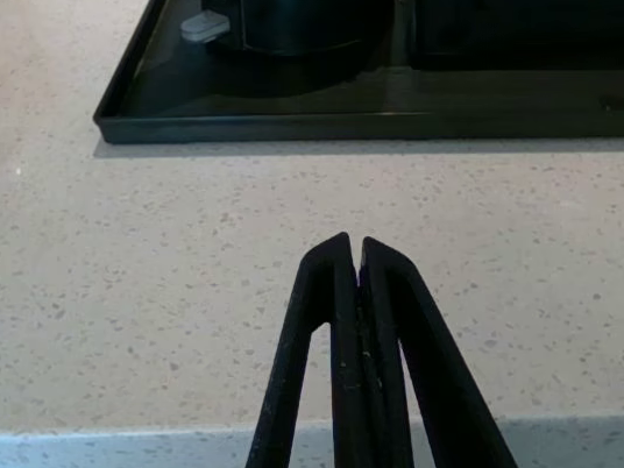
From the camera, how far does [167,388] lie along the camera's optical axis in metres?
0.30

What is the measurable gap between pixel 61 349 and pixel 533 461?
201mm

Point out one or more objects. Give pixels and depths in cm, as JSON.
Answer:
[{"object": "counter", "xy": [182, 325], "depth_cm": 32.7}]

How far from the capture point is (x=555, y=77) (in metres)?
0.47

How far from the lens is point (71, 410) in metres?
0.29

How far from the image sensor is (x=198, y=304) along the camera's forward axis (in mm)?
337

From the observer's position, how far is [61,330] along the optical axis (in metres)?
0.33

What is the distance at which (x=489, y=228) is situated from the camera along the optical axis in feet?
1.22

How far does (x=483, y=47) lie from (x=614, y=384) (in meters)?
0.26

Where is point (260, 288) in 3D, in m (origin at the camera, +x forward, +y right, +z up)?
(0.344, -0.023, -0.025)

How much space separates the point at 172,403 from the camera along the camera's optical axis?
0.29m

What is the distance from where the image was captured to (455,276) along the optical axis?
1.132ft

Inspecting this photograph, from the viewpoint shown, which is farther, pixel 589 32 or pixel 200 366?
pixel 589 32

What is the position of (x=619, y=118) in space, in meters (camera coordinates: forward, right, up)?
(0.415, 0.164, 0.061)

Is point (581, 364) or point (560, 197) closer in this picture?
point (581, 364)

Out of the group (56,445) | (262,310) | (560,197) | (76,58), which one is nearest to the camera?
(56,445)

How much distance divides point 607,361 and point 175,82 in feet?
1.01

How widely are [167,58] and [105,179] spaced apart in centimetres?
13.1
